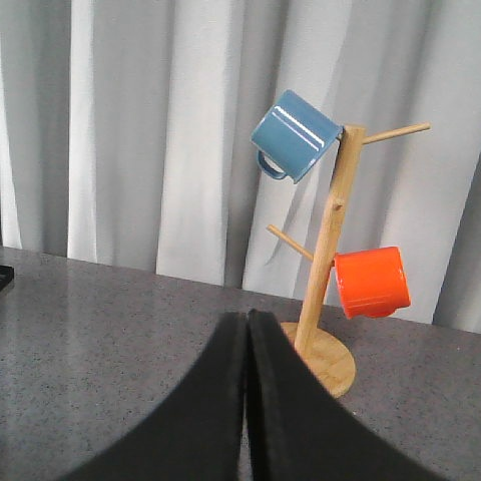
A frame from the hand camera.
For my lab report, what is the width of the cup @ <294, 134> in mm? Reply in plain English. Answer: Approximately 66 millimetres.
